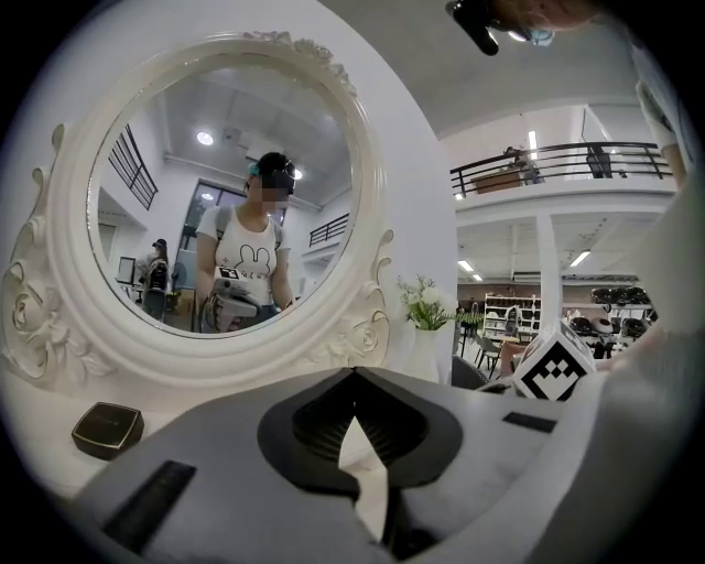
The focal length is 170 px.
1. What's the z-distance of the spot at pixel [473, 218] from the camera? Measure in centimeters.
246.2cm from the camera.
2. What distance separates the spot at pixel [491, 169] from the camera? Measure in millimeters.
Estimated at 2311mm.
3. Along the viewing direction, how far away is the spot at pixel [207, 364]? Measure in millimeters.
Depth: 133mm.
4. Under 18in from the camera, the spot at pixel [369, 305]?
Yes.
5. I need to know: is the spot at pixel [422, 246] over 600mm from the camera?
No.
